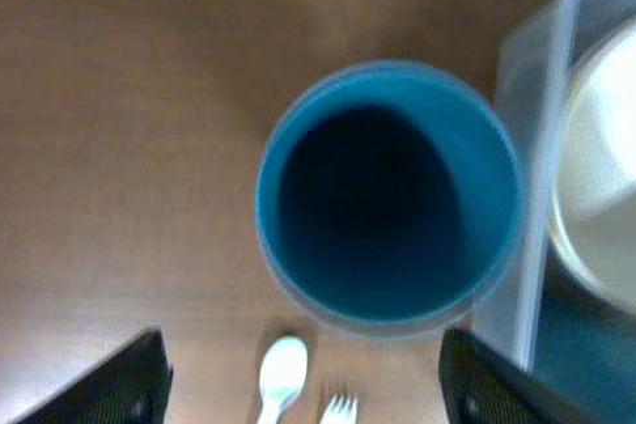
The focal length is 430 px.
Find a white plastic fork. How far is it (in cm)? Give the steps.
Position in the image: (340, 412)
Edges: (323, 414), (356, 414)
Apparent size = 356 - 323 = 33 px
True size: about 2.6 cm
Depth = focal length * true size / apparent size = 430 * 2.6 / 33 = 33.9 cm
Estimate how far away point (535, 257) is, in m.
0.217
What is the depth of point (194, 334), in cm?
32.8
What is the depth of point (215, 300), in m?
0.324
